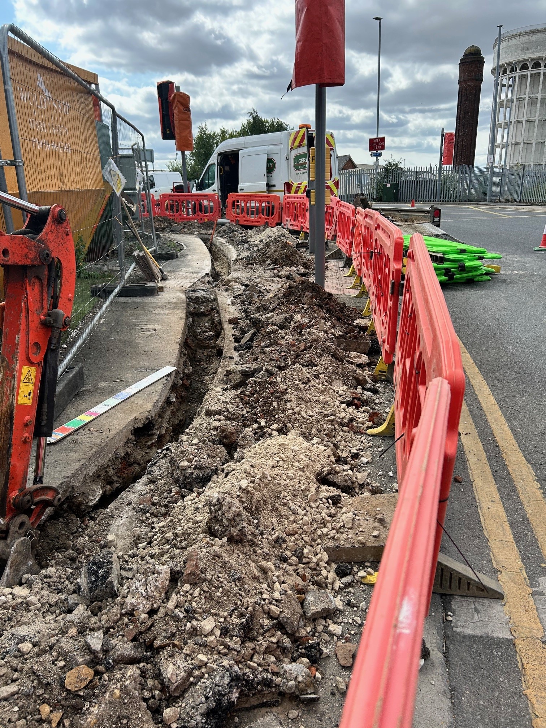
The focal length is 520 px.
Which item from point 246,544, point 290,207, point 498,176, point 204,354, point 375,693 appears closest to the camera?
point 375,693

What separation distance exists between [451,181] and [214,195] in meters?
26.1

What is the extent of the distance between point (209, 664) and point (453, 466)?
124cm

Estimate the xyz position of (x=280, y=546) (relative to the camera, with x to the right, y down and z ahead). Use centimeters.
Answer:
(4, 94, 267)

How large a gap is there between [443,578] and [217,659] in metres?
1.12

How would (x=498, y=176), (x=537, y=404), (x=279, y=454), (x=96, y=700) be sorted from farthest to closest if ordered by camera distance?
(x=498, y=176) → (x=537, y=404) → (x=279, y=454) → (x=96, y=700)

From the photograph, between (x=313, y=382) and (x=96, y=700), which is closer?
(x=96, y=700)

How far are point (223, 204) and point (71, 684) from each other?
23.3 m

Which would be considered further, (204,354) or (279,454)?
(204,354)

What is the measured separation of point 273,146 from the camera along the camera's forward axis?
19.2 meters

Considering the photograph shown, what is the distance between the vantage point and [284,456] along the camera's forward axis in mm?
3332

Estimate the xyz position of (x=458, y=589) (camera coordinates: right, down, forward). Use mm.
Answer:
(879, 1073, 2471)

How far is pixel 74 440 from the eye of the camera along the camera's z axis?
3.98 meters

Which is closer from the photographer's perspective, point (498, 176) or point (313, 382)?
point (313, 382)

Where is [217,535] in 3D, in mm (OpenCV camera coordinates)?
(-285, 878, 2660)

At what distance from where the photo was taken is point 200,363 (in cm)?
708

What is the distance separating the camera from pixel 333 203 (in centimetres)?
1166

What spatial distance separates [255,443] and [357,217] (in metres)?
5.42

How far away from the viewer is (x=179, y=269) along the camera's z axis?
1128cm

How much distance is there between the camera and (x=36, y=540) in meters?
3.04

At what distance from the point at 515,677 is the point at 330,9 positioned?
6365 mm

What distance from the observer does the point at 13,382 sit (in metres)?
2.71

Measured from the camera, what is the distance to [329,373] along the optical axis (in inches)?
185
